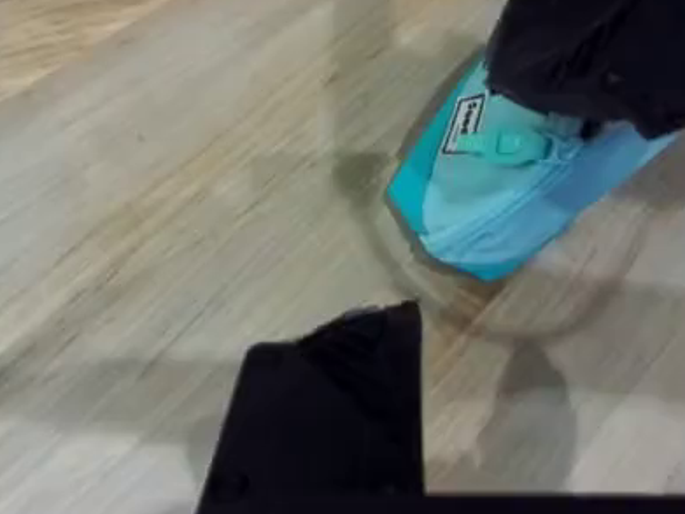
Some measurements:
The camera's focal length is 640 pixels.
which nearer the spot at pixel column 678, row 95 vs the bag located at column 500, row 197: The spot at pixel column 678, row 95.
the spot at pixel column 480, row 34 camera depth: 14.7 inches.
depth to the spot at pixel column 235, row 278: 12.4 inches.
